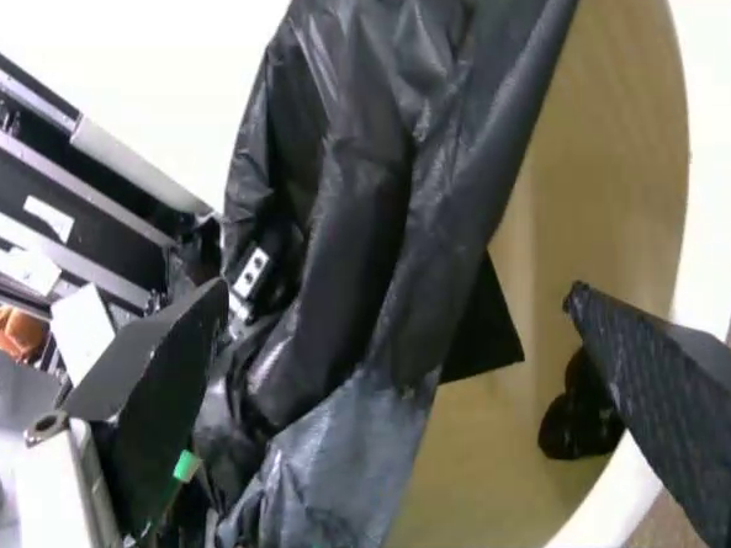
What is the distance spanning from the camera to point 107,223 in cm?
108.9

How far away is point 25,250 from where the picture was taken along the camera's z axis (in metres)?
0.957

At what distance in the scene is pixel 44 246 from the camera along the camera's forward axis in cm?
98.5

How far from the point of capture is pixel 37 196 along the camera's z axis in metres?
0.986

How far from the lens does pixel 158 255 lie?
1.171 m

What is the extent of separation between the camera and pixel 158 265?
1.168m

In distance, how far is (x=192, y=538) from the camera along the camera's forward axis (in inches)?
32.05

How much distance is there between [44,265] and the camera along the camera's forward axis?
0.980m

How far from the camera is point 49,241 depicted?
3.255 ft
